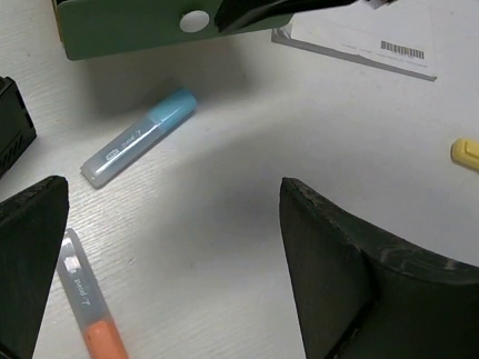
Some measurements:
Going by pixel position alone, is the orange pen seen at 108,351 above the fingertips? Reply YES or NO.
NO
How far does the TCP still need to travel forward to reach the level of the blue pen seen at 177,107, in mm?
185
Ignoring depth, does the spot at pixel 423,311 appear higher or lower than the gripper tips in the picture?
lower
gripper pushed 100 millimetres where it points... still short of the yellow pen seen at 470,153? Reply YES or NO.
YES
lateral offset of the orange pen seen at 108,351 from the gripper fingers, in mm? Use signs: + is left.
50
